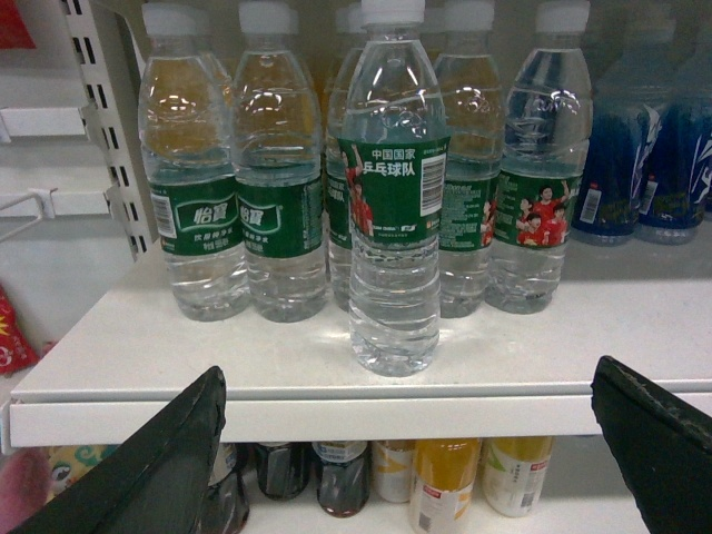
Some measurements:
The estimated depth of the white shelf at (335, 421) from the camera is 29.4 centimeters.
From where the picture was taken, the point at (320, 510) is about 52.4 centimeters away.
The white shelf at (335, 421) and the point at (481, 129) sit about 21.6 centimeters from each other.
In this photo, of the point at (481, 258) and the point at (446, 482), the more distant one is the point at (446, 482).
